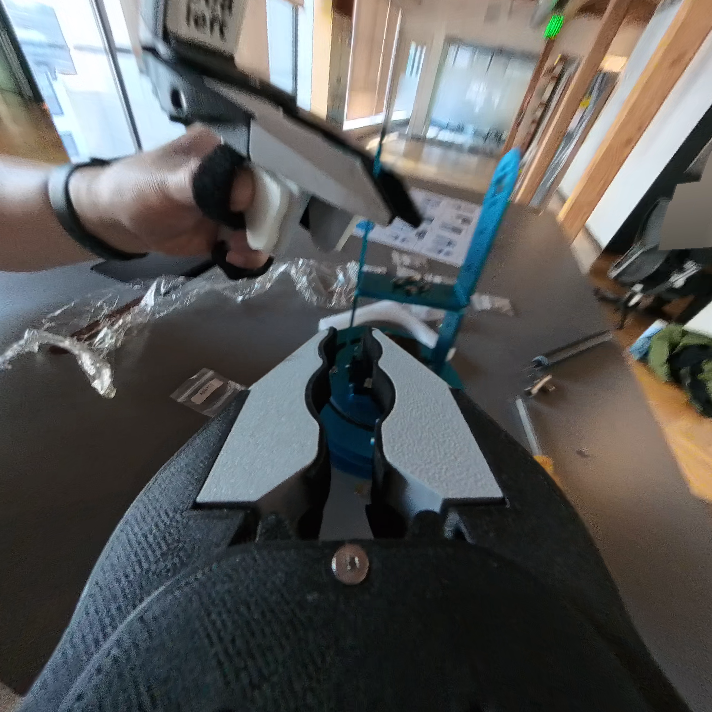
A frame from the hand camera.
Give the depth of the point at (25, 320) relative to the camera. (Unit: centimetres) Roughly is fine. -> 30 cm.
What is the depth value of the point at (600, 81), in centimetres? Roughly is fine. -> 432 cm.
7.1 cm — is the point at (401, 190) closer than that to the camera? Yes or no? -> No.
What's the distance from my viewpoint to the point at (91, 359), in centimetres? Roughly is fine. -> 26 cm.
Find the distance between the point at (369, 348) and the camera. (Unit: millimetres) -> 130 mm.
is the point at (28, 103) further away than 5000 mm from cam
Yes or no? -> No.
